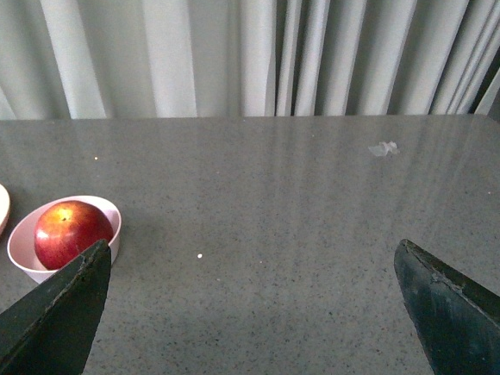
the apple left or right of hand ... Left
forward end effector travel left to the apple ... 19.5 cm
tool-frame move to the bowl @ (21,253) ... Left 23.6 cm; down 20.1 cm; forward 20.8 cm
